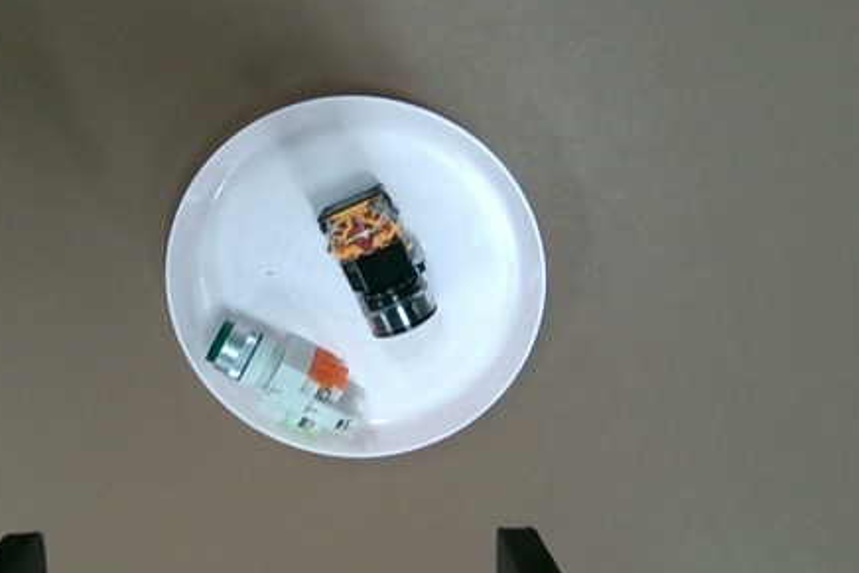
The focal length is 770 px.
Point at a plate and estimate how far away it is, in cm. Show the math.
Pixel: (249, 260)
Edge pixels: (166, 277), (544, 277)
Span in pixels = 544 - 166 = 378 px
True span ~ 18.5 cm
Distance from the camera = focal length * true span / span in pixels = 770 * 18.5 / 378 = 37.7 cm
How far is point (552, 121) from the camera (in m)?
0.35
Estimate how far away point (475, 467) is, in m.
0.41
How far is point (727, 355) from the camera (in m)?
0.38
